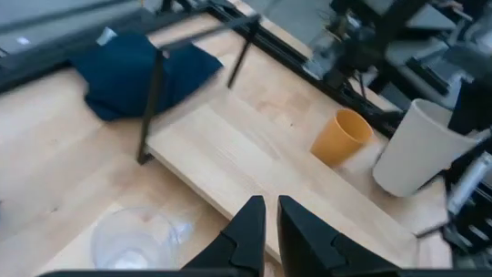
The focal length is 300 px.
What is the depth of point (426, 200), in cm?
63.5
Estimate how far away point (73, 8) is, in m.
1.928
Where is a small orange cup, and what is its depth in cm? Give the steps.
Pixel: (343, 137)
Opposite edges: (325, 125), (357, 151)
Size in pixels = sqrt((357 - 325)^2 + (151 - 125)^2) = 41 px
Real size: about 6.7 cm
Depth = focal length * real size / size in pixels = 300 * 6.7 / 41 = 49.0 cm
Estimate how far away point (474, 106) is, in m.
0.334
